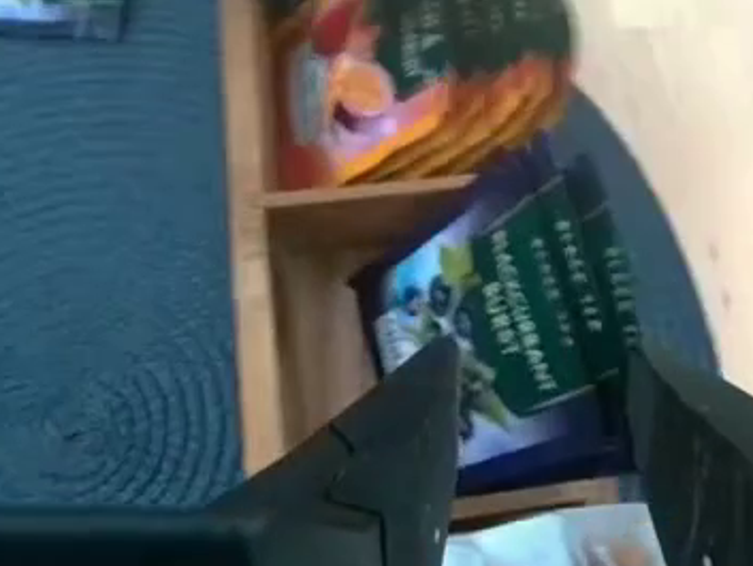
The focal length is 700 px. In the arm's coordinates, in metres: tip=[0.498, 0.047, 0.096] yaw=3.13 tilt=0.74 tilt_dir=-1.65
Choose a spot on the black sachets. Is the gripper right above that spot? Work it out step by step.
Black sachets: pixel (504, 319)
Spot straight below the gripper: (520, 429)
Offset right in the image ≈ -0.003 m
Offset up in the image ≈ 0.024 m
Image right, in the arm's axes = (cos(yaw), sin(yaw)) = (cos(3.13), sin(3.13)) = (-1.000, 0.012)
Image up, in the arm's axes = (-sin(yaw), cos(yaw)) = (-0.012, -1.000)
Move = offset right · image right + offset up · image up = -0.003 · (-1.000, 0.012) + 0.024 · (-0.012, -1.000) = (0.003, -0.024) m
New position = tip + move = (0.498, 0.047) + (0.003, -0.024) = (0.501, 0.023) m
Length of the move = √(0.003² + (-0.024)²) = 0.024 m
Lined up (within 0.02 m)? 0.024 ≥ 0.02, so no
